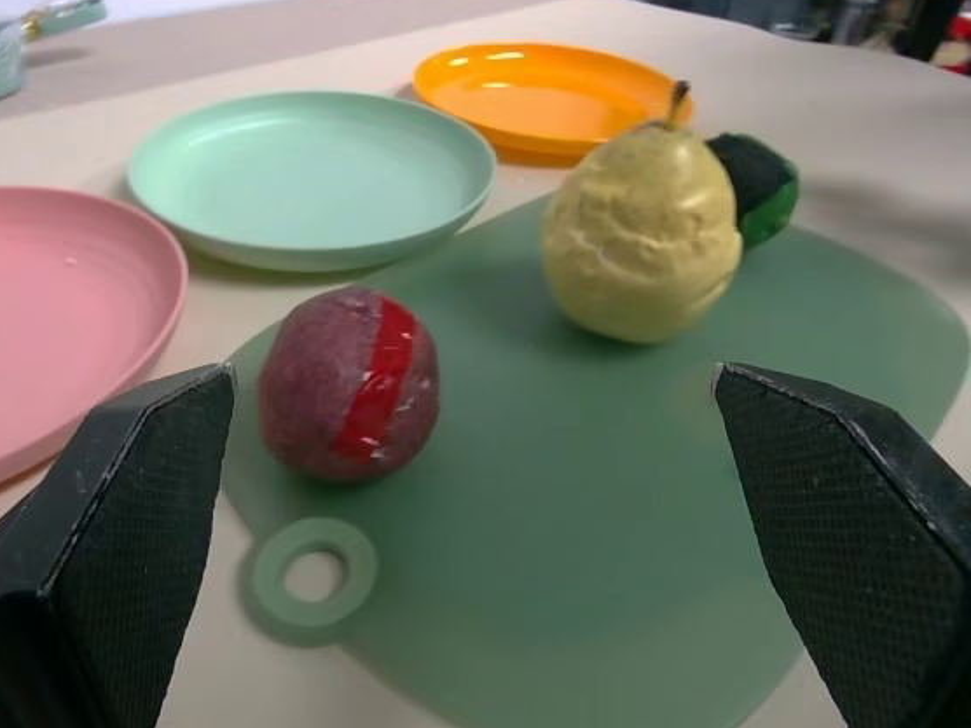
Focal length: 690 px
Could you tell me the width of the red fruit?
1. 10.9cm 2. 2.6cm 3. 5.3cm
3. 5.3cm
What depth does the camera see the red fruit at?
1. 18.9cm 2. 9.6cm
1. 18.9cm
